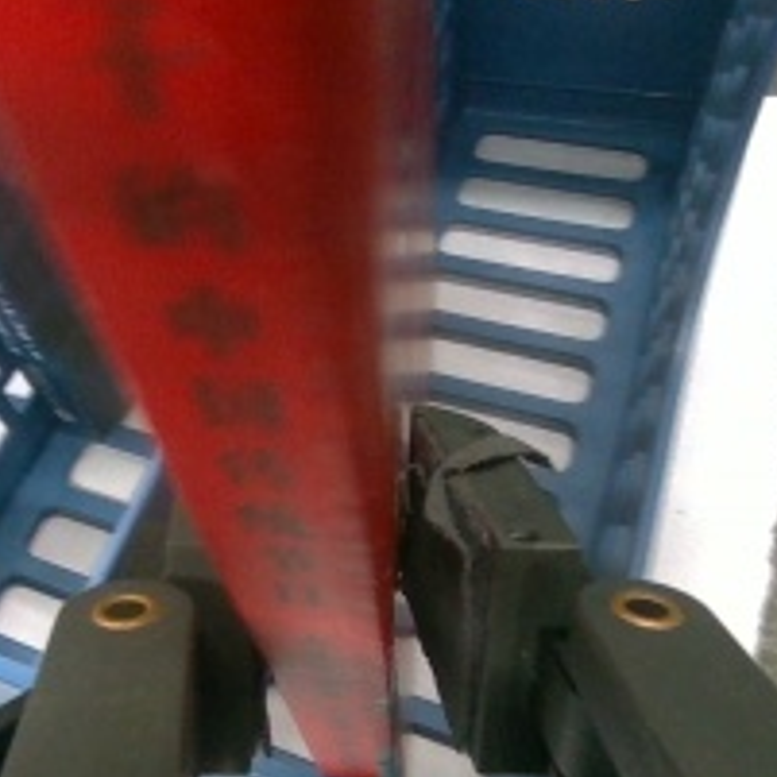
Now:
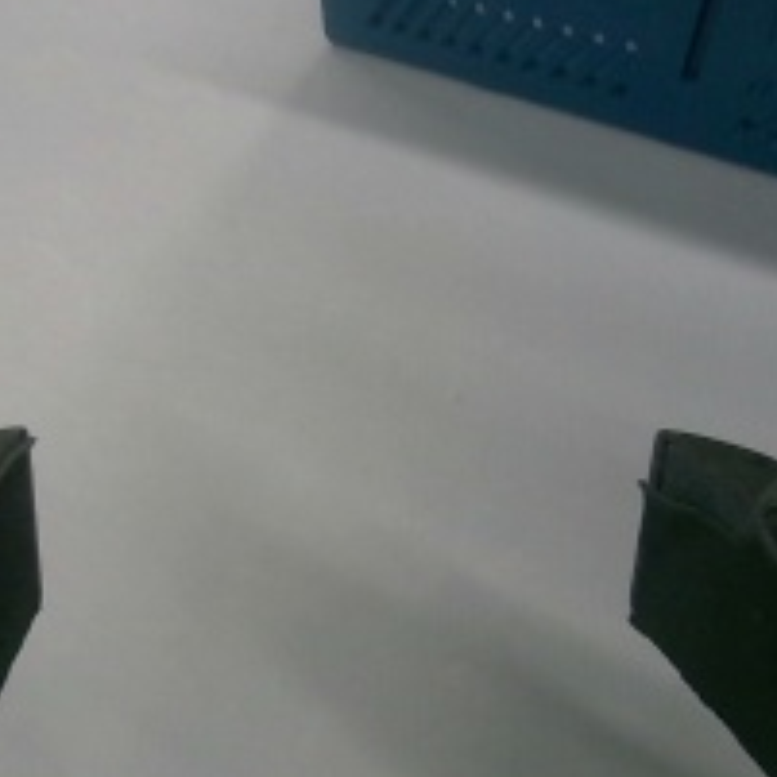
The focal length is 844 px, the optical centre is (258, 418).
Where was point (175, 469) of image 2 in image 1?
out of view
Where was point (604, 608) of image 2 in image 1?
out of view
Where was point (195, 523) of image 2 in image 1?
out of view
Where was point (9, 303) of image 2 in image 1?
out of view
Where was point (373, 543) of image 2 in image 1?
out of view
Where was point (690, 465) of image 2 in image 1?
on the gripper
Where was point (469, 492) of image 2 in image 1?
out of view
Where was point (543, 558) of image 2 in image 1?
out of view
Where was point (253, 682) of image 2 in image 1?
out of view
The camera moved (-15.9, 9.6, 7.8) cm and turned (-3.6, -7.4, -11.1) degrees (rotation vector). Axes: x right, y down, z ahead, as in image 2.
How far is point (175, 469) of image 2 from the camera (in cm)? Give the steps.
Match in image 1: out of view, so can't triangulate
Depth by eye ≈ 15.4 cm
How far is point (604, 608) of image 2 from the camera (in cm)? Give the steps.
Match in image 1: out of view, so can't triangulate
Depth by eye ≈ 12.9 cm
